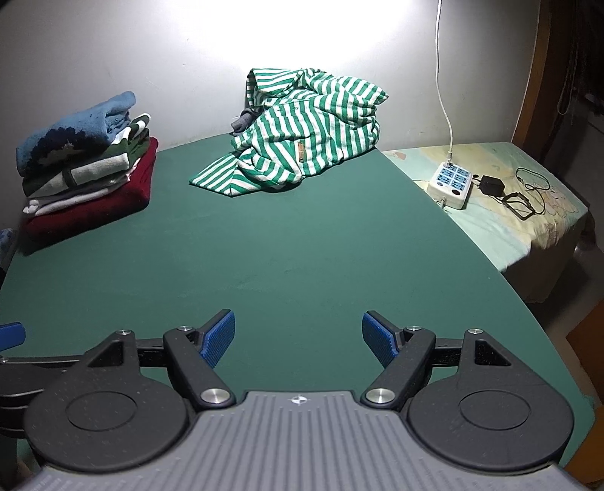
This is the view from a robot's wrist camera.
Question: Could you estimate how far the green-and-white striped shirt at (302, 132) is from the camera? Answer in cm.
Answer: Around 46.2cm.

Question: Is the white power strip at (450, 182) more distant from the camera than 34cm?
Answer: yes

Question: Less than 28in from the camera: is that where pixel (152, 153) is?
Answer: yes

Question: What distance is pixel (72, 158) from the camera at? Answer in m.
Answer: Roughly 0.315m.

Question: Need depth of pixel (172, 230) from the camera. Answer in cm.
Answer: It's roughly 36.3cm from the lens.

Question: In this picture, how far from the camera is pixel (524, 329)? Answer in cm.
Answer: Approximately 23.2cm.

